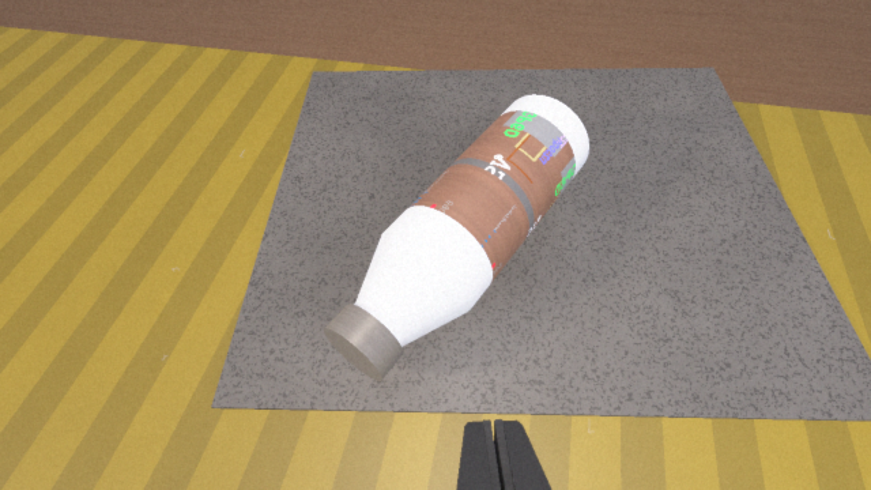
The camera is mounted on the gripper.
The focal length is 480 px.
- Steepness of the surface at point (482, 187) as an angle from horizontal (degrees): 9
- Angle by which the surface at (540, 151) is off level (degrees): 30
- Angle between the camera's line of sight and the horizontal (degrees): 54
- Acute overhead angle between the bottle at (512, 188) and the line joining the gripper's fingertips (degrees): 52
